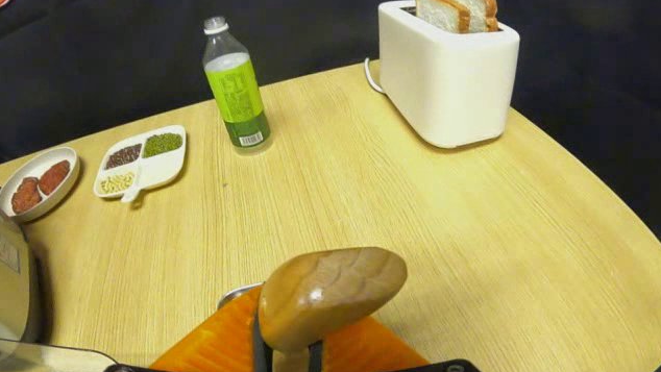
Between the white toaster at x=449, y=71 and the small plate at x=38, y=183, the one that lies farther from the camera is the small plate.
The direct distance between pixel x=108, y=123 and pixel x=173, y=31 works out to 28.3 cm.
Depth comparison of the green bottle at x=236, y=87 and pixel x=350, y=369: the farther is the green bottle at x=236, y=87.
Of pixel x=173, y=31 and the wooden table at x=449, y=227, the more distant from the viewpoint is pixel x=173, y=31.
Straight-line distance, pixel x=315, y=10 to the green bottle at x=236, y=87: 31.7 cm.
